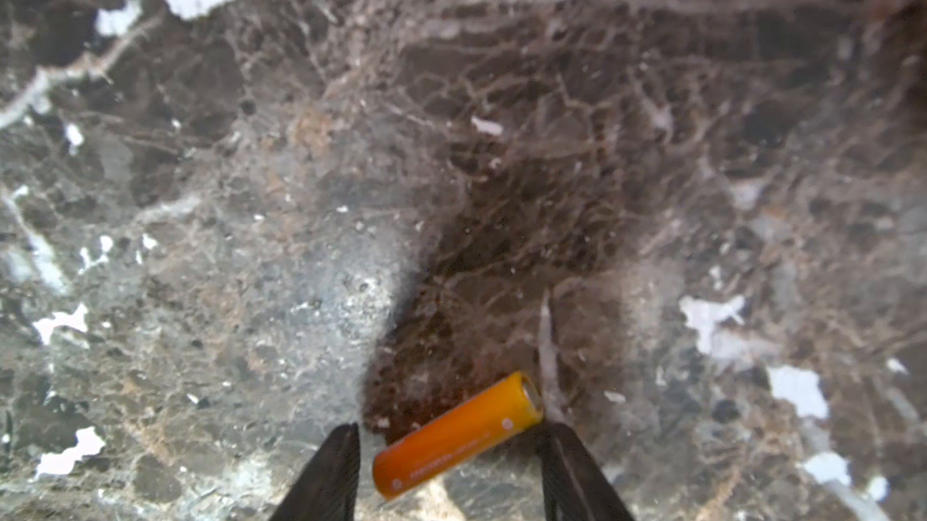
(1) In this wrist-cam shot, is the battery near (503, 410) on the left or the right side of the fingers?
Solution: right
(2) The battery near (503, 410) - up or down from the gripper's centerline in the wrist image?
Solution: up
